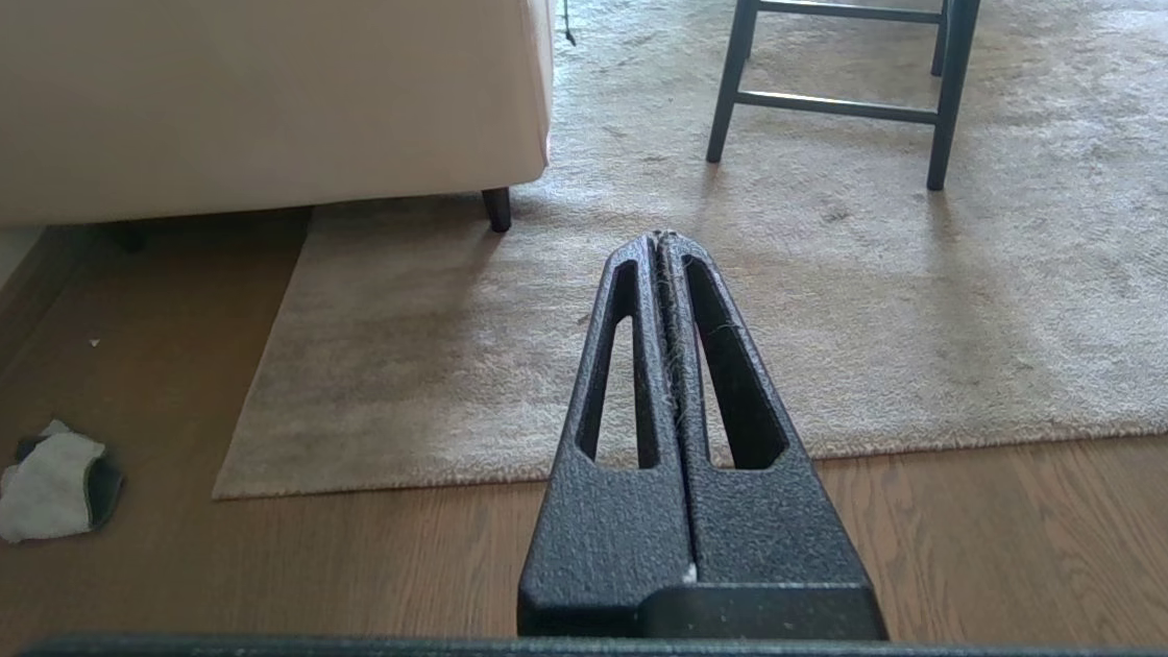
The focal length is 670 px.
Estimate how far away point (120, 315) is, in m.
1.055
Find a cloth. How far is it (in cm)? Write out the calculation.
Location: (49, 485)
Edge pixels: (7, 467), (109, 519)
Size in the image = √((109 − 7)² + (519 − 467)²) = 114 px
True size ≈ 14.4 cm
Depth = focal length × true size / size in the image = 670 × 14.4 / 114 = 84.6 cm
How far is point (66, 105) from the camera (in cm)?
83.6
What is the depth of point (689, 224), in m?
1.066
